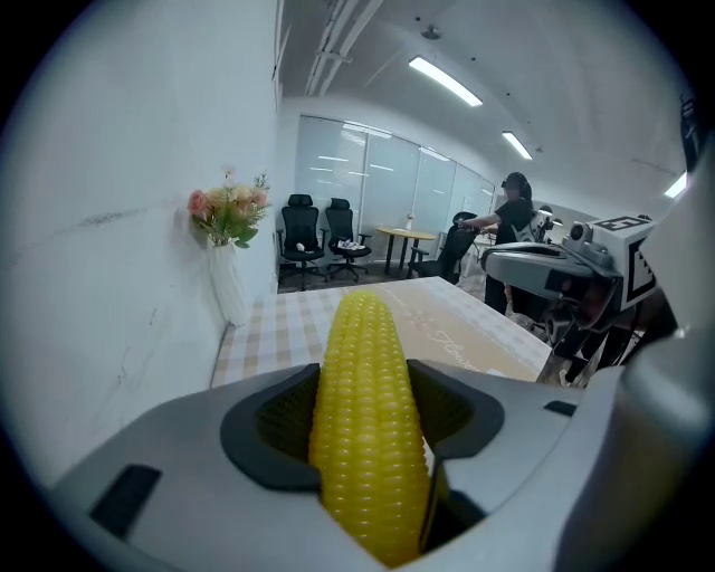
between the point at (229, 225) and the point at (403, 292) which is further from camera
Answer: The point at (403, 292).
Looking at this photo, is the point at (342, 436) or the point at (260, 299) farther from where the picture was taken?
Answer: The point at (260, 299).
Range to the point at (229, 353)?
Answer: ~31.2 cm.
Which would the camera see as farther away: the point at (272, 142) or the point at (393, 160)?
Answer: The point at (393, 160).
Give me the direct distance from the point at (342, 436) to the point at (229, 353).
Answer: ~38.6 cm.
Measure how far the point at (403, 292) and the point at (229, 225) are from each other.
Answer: ~59.5 cm.
